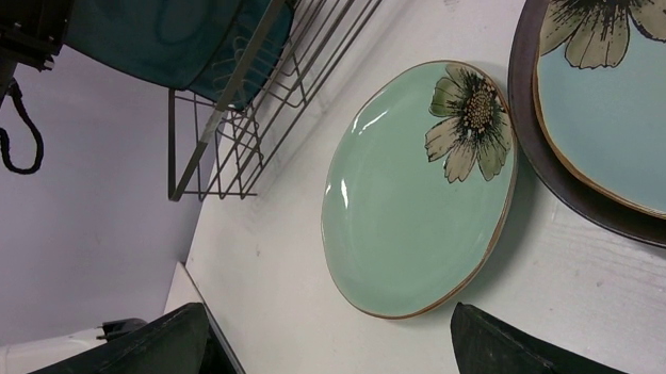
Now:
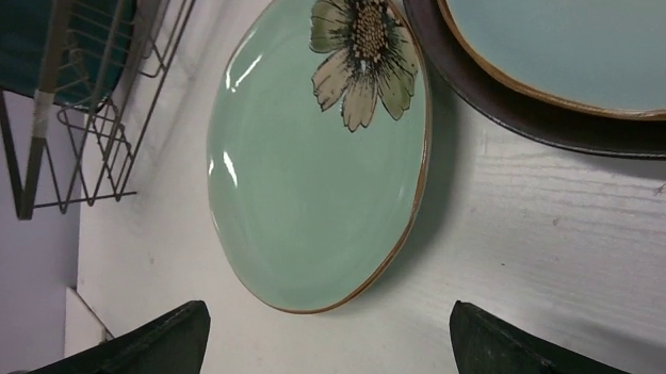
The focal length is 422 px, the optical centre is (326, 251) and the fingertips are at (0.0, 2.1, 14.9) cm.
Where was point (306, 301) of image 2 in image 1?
[384, 308]
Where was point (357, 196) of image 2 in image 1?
[444, 234]
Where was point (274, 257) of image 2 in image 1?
[365, 269]
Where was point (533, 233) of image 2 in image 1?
[579, 290]
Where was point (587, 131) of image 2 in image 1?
[633, 222]
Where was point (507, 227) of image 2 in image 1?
[560, 281]
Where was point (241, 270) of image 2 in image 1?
[336, 273]
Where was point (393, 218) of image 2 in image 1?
[469, 257]
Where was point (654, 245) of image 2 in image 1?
out of view
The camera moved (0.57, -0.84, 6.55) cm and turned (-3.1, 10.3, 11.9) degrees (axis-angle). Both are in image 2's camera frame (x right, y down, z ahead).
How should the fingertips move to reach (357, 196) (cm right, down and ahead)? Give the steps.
In image 1: (444, 234)
Lens distortion: small
Corrected for the turn = (444, 234) rotated by (3.1, -10.3, -11.9) degrees = (358, 196)
Disparity in x = 358 - 357 = 1 px, too small to triangulate
Depth ~ 24.2 cm
Right of the camera = (x - centre x) * depth / focal length = (357 - 326) * 24.2 / 422 = 1.8 cm
Down from the camera = (y - centre y) * depth / focal length = (196 - 251) * 24.2 / 422 = -3.2 cm
Offset = (right, down, depth) - fingertips = (1.8, -3.2, 24.2) - (0.0, 2.1, 14.9) = (1.8, -5.3, 9.3) cm
If I closed now, would that point be between the fingertips? no
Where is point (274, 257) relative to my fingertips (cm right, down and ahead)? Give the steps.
In image 1: (365, 269)
Lens distortion: small
Corrected for the turn = (365, 269) rotated by (3.1, -10.3, -11.9) degrees = (290, 246)
Disparity in x = 290 - 274 = 16 px
Pixels from centre = 290 - 326 = -36 px
Depth = (focal length * move right - pixels from centre * move ahead) / disparity = (422 * 0.57 - (-36) * 6.55) / 16 = (240.54 - (-235.8)) / 16 = 476.34 / 16 = 29.8 cm
Right of the camera = (x - centre x) * depth / focal length = (274 - 326) * 29.8 / 422 = -3.7 cm
Down from the camera = (y - centre y) * depth / focal length = (257 - 251) * 29.8 / 422 = 0.4 cm
Offset = (right, down, depth) - fingertips = (-3.7, 0.4, 29.8) - (0.0, 2.1, 14.9) = (-3.7, -1.7, 14.9) cm
If I closed now, would that point be between the fingertips? no
